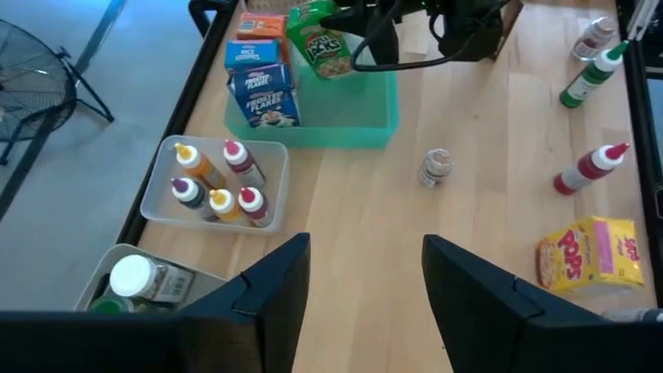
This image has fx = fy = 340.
After spinning the image a half circle, would the white cap at (135, 269) lie right or left of centre?
right
Were the white cap at (135, 269) dragged directly toward the gripper, would it drift right or left in this view?
right
